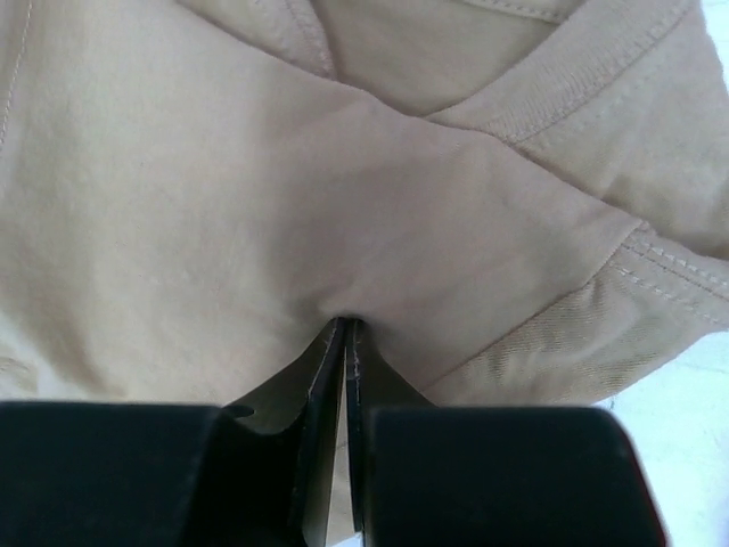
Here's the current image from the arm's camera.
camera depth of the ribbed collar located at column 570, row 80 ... 11 cm
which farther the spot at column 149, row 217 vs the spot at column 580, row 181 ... the spot at column 149, row 217
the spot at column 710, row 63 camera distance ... 10 cm
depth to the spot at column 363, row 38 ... 11 cm
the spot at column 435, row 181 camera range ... 13 cm
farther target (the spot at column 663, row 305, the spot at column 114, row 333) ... the spot at column 114, row 333
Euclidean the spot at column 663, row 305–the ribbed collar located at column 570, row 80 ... 7 cm
